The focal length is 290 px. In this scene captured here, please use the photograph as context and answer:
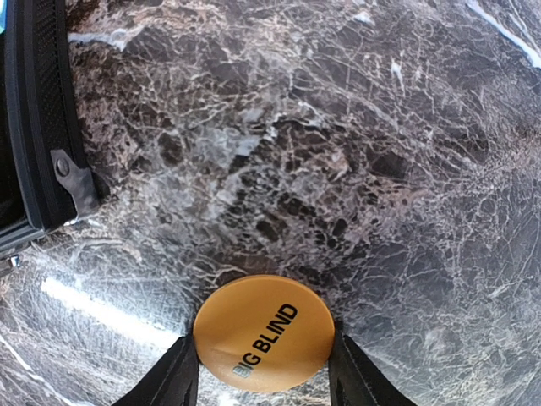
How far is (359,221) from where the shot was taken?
0.295 feet

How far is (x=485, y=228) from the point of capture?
0.090m

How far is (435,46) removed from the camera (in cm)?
8.2

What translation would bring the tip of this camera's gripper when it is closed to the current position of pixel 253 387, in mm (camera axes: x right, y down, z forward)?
(-4, 16, -2)

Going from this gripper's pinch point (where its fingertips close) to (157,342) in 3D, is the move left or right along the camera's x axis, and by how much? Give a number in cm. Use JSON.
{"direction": "left", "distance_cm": 4.0}

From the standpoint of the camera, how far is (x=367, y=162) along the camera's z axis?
88 millimetres

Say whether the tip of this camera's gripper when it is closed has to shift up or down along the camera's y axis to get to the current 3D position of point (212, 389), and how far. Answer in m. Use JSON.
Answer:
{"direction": "down", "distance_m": 0.022}

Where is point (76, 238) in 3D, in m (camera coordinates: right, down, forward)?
(-0.068, 0.013, 0.091)

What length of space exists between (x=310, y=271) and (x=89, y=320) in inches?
3.48

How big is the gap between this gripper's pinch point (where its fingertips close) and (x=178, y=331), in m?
0.031

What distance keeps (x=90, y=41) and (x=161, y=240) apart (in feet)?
0.258

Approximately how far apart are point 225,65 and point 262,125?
23 mm

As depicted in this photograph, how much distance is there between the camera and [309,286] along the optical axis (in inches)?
3.65

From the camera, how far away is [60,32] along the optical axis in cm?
7.5

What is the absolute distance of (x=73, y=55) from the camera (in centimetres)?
8.3

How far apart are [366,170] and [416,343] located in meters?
0.073

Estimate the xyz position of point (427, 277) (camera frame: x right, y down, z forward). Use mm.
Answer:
(61, 27, 93)

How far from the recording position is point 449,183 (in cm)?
8.8

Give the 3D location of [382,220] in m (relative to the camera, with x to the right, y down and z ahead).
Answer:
(0.040, 0.005, 0.090)

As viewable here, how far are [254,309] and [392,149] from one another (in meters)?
0.069

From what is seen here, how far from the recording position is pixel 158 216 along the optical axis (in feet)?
0.295
